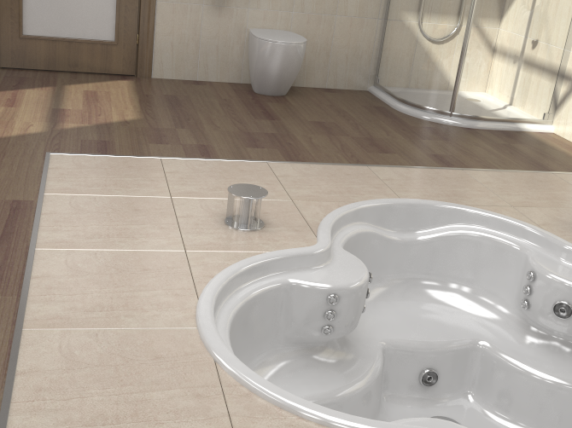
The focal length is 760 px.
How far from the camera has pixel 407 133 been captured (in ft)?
14.4

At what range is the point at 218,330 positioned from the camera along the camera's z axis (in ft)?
7.17

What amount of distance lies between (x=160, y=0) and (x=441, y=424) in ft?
12.0

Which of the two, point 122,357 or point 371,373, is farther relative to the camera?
point 371,373

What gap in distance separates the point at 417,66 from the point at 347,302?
8.41 ft

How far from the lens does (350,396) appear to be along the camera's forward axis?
2.61 meters

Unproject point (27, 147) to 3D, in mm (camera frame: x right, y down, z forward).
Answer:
(-1166, -302, 3351)

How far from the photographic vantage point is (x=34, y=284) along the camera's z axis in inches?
86.5

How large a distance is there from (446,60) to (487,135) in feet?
1.72

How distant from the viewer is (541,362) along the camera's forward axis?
116 inches

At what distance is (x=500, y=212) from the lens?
329cm

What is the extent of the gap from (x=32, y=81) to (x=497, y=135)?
2.82 meters

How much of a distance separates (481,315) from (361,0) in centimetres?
268

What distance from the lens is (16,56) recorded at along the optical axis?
473 centimetres

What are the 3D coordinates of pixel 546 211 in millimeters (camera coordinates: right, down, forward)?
(1132, -11, 3370)

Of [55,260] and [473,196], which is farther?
[473,196]

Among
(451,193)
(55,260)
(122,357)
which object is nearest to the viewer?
(122,357)

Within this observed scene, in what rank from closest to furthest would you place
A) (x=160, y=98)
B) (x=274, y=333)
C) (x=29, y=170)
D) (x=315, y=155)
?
(x=274, y=333)
(x=29, y=170)
(x=315, y=155)
(x=160, y=98)

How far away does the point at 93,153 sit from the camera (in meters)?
3.38

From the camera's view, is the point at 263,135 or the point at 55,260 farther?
the point at 263,135

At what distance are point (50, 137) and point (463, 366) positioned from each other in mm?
2102

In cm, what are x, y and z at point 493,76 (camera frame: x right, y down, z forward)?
(124, -83, 460)

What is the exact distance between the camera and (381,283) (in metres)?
3.25
